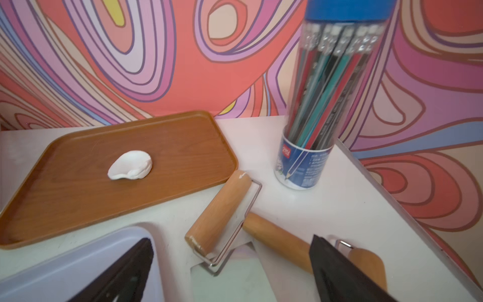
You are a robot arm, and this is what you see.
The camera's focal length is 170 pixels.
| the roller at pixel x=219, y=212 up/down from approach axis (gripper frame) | 6.3 cm down |
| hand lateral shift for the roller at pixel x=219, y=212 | 2.0 cm left |
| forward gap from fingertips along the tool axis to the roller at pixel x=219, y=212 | 8.8 cm |
